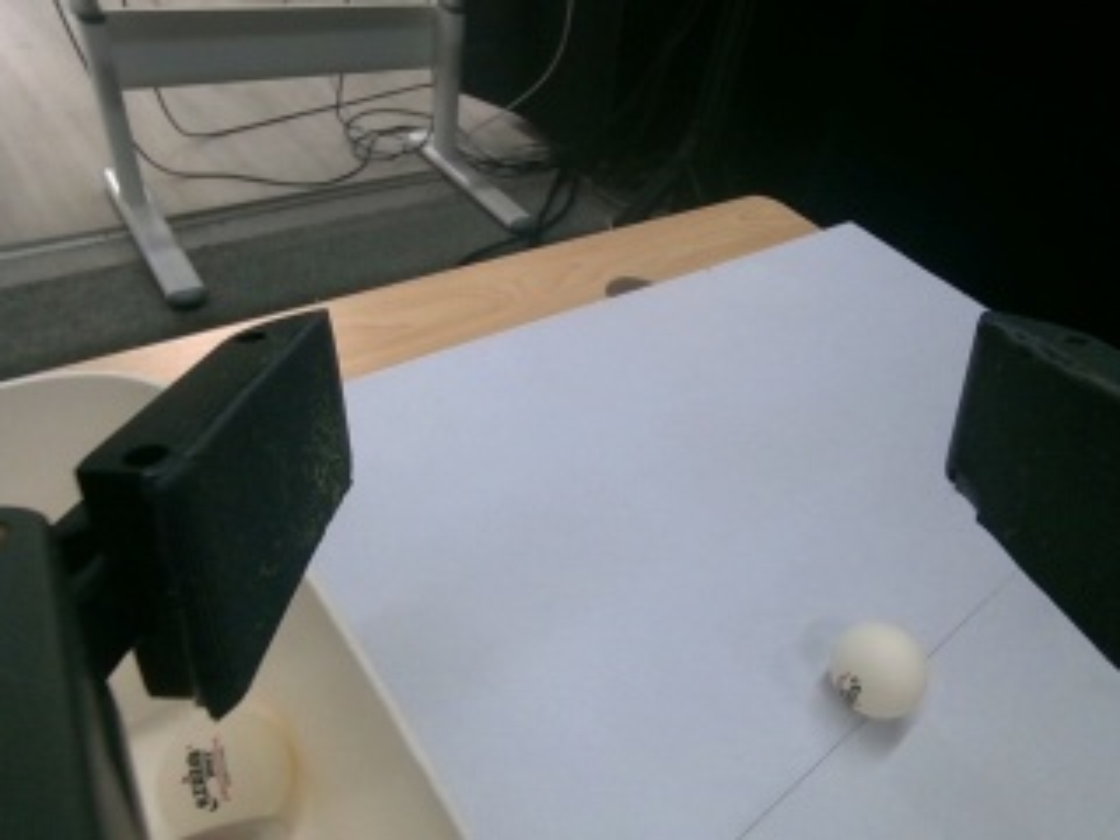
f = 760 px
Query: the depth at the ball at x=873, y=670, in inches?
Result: About 12.3 inches.
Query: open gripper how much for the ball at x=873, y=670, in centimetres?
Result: It's about 4.0 centimetres across.
